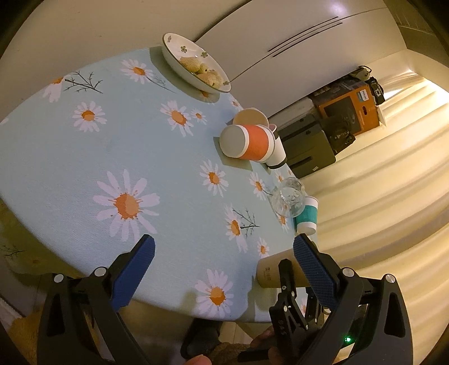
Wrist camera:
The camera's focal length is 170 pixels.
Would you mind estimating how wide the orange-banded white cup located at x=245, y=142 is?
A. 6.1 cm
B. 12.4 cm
A

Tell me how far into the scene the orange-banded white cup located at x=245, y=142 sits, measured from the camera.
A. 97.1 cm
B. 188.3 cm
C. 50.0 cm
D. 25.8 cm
D

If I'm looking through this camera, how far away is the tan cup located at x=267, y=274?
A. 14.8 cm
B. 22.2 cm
B

